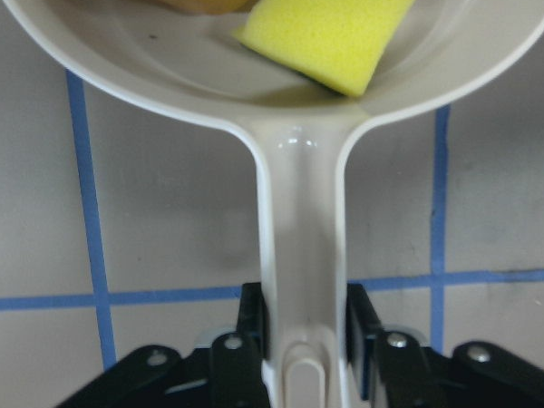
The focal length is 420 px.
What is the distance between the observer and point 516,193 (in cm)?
29.7

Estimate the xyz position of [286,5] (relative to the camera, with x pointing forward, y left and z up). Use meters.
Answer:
(0.185, -0.007, 0.087)

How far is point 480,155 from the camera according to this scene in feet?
0.96

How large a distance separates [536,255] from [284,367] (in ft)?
0.81

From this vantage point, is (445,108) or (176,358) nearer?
(176,358)

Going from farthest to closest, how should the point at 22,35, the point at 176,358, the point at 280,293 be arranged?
the point at 22,35, the point at 280,293, the point at 176,358

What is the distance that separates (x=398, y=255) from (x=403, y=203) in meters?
0.04

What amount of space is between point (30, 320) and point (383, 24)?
29.6 cm

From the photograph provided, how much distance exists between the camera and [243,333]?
0.381 feet

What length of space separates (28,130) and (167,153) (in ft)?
0.30

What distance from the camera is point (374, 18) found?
0.18m

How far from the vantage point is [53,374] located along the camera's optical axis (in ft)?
1.01

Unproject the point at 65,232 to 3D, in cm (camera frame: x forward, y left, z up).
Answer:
(29.1, 14.1, -2.0)

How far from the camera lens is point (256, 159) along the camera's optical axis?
15.1 cm

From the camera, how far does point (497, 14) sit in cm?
16.4

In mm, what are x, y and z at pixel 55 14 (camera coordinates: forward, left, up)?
(151, 77, 68)

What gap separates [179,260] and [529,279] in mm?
254

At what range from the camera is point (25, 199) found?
0.29 meters

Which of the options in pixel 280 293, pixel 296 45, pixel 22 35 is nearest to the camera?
pixel 280 293

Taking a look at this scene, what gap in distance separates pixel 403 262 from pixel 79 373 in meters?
0.25

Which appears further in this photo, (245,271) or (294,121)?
(245,271)

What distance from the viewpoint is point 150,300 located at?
11.85 inches

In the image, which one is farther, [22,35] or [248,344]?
[22,35]
